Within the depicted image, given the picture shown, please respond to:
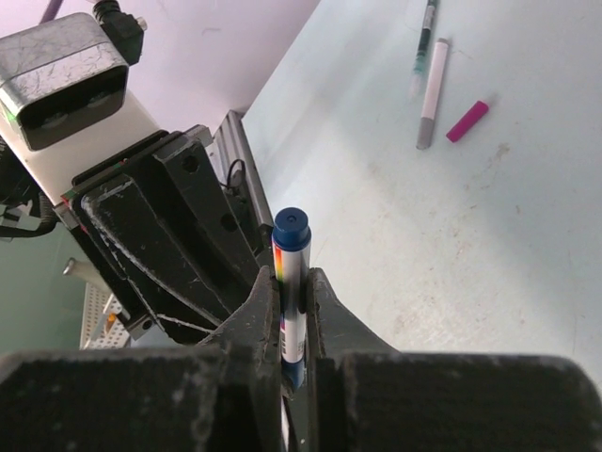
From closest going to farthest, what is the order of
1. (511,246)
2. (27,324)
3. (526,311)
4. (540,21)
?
(526,311)
(511,246)
(540,21)
(27,324)

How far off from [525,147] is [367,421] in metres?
0.34

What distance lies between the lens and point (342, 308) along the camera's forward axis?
0.10 m

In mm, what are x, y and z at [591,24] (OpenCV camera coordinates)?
(221, -153, 308)

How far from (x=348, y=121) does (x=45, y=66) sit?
1.380 ft

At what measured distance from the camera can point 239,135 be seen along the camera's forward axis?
77.8cm

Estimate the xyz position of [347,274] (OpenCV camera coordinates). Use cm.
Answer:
(5.0, 5.2, 43.4)

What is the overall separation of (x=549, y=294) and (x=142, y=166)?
0.875ft

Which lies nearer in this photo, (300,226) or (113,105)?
(300,226)

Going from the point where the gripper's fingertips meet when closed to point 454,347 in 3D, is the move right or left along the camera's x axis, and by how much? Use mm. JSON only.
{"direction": "right", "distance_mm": 121}

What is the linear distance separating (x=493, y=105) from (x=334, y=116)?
9.16 inches

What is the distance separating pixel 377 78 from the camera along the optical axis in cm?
49.7

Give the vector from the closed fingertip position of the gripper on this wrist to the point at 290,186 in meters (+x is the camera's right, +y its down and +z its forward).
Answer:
(-0.013, -0.074, 0.430)

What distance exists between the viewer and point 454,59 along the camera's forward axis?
1.334 ft

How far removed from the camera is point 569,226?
277 mm

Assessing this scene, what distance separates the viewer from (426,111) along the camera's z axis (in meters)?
0.41

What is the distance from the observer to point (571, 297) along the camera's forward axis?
0.26 meters

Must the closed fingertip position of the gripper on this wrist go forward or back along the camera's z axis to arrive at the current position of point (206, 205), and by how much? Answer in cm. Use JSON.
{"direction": "forward", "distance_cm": 3.8}

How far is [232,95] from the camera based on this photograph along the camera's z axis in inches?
33.13

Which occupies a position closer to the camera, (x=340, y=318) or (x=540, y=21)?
(x=340, y=318)

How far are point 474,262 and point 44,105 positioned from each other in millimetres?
302

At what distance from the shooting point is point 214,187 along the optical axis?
190 millimetres

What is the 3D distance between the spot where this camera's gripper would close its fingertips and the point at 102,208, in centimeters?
8.2

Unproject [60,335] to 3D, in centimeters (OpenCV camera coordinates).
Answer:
(-93.3, 42.6, 154.9)

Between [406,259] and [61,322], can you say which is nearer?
[406,259]

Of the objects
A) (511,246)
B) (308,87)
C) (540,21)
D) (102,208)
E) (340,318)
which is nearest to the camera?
(340,318)

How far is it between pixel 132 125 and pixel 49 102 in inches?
1.93
